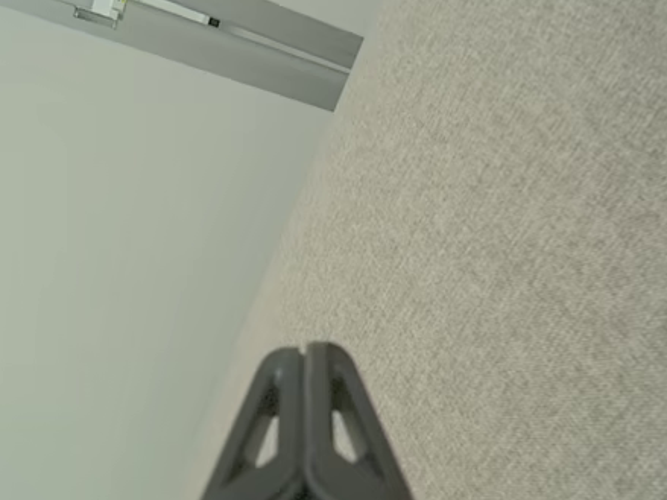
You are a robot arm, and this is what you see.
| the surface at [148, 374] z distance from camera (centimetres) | 83.7 |
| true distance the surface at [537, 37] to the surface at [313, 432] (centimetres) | 18.1 |
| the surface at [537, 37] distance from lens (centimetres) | 23.3 |
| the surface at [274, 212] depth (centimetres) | 76.7 |
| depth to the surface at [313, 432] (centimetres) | 8.4 |
